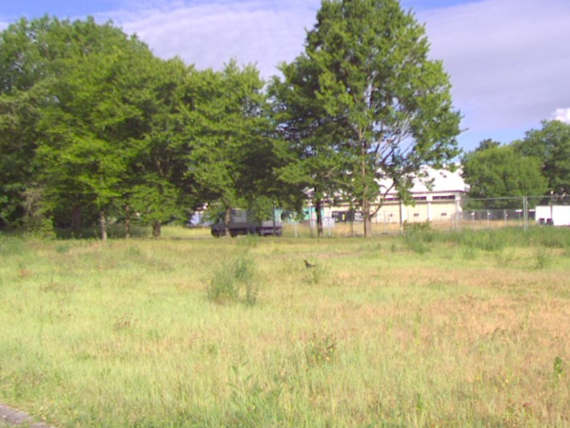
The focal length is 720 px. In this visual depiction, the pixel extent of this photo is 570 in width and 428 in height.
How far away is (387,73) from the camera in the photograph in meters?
30.5

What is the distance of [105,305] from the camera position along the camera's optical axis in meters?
12.6

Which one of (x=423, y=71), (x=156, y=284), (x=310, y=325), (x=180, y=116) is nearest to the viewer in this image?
(x=310, y=325)

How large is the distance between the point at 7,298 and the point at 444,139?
20015 millimetres

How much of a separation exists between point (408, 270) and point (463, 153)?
15278mm

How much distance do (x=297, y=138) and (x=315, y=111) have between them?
1.59 meters

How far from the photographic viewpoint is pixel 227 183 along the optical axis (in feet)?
132

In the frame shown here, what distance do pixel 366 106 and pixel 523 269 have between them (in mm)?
15602

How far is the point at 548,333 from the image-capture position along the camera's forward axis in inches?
334

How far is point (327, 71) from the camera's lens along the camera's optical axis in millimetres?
31941

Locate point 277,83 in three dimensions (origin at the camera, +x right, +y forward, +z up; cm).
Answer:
(-32, 3458, 612)

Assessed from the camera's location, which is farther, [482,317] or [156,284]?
[156,284]

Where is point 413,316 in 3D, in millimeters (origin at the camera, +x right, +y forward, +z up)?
(1938, 10660, -1480)

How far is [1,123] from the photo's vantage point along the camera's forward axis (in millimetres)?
28438

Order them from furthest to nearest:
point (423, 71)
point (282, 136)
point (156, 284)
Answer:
point (282, 136) > point (423, 71) > point (156, 284)

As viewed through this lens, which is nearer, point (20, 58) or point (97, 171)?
point (97, 171)

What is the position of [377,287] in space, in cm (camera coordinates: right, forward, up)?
(185, 1414, -141)

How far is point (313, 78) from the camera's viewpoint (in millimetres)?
36655

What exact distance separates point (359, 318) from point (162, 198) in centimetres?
3224

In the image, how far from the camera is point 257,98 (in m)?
39.6

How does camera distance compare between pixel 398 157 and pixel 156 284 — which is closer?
pixel 156 284

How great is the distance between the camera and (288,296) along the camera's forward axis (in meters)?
13.2

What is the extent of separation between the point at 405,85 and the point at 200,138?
12933 mm
